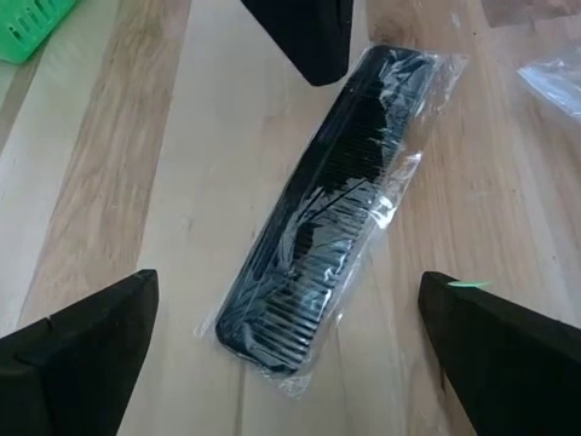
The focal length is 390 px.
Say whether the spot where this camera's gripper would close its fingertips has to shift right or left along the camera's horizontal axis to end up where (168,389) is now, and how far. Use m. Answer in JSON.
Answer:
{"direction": "left", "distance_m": 0.037}

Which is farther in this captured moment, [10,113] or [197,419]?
[10,113]

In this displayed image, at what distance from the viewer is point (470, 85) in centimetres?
14.6

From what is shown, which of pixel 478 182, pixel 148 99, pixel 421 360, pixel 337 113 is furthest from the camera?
pixel 148 99

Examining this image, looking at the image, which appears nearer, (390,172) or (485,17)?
(390,172)

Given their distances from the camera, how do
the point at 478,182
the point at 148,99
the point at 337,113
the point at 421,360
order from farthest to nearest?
1. the point at 148,99
2. the point at 337,113
3. the point at 478,182
4. the point at 421,360

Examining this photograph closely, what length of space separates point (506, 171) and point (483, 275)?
3.6 centimetres

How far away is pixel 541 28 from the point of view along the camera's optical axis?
15.1 cm

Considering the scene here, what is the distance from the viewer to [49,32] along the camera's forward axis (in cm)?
21.6

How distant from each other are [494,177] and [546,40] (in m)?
0.06

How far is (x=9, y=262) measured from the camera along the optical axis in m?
0.15

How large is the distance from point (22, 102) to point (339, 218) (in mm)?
183

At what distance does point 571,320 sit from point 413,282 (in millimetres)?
38

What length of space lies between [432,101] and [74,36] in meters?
0.20

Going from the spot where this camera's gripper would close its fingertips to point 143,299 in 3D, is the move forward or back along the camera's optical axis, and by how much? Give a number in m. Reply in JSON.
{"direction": "back", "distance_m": 0.017}

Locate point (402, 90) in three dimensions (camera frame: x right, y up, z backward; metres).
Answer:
(0.041, 0.047, -0.150)

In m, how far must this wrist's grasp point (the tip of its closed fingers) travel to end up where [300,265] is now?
0.02

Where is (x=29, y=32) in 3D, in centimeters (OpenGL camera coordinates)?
(-14.5, 10.3, -20.5)

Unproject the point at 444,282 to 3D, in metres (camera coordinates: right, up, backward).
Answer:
(0.038, -0.016, -0.101)

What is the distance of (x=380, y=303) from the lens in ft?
0.38

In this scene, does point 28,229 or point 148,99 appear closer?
point 28,229

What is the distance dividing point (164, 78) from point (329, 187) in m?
0.10

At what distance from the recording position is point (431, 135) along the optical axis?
0.457ft

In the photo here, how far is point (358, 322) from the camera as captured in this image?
0.378 ft

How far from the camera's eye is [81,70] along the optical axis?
198mm

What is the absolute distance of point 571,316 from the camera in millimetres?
107

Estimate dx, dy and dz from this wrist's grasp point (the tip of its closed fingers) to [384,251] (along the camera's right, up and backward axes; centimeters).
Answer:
(2.8, 0.9, -1.4)
